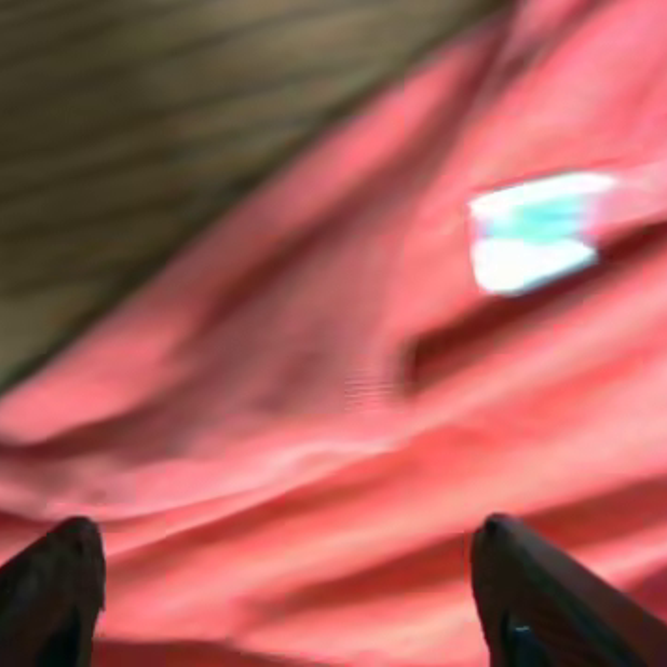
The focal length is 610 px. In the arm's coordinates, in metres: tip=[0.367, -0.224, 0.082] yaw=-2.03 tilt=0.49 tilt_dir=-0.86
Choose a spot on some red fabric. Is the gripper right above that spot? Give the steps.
Red fabric: pixel (315, 405)
Spot straight below the gripper: (226, 445)
Error right in the picture: about 0.027 m
Error up in the picture: about 0.011 m
Picture right, in the arm's axes = (cos(yaw), sin(yaw)) = (cos(-2.03), sin(-2.03)) = (-0.443, -0.896)
Picture up, in the arm's axes = (-sin(yaw), cos(yaw)) = (0.896, -0.443)
Move = error right * picture right + error up * picture up = 0.027 * (-0.443, -0.896) + 0.011 * (0.896, -0.443) = (-0.002, -0.029) m
New position = tip + move = (0.367, -0.224) + (-0.002, -0.029) = (0.365, -0.253) m
Length of the move = sqrt((-0.002)^2 + (-0.029)^2) = 0.029 m
Lined up (within 0.02 m)? 0.029 >= 0.02, so no
